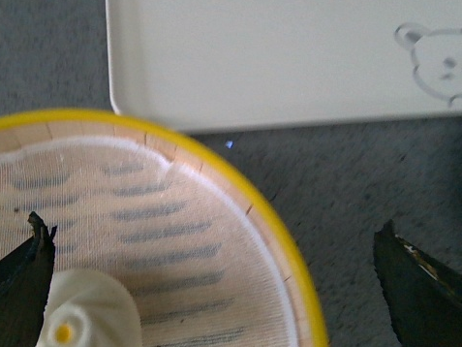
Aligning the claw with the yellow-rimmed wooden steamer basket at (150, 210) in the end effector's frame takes 0.022 metres to the left and 0.059 metres down.
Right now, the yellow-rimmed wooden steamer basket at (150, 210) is 0.112 metres from the gripper tips.
